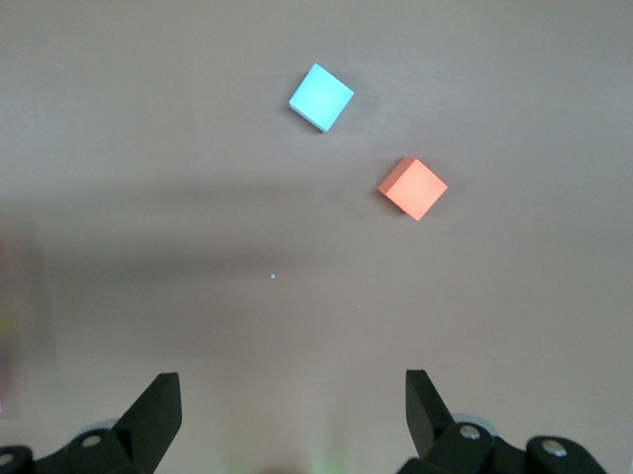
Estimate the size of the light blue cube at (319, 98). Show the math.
Real size ≈ 6.2 cm
Edges: (305, 119), (334, 78)
Apparent size = sqrt((334 - 305)^2 + (119 - 78)^2) = 50 px
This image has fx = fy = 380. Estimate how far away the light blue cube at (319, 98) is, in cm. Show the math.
Depth = focal length * real size / apparent size = 380 * 6.2 / 50 = 47.1 cm
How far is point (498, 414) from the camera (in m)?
0.676
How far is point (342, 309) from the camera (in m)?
0.615
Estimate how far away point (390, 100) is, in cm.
53.8
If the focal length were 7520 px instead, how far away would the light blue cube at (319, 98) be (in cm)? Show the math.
Depth = focal length * real size / apparent size = 7520 * 6.2 / 50 = 932.5 cm
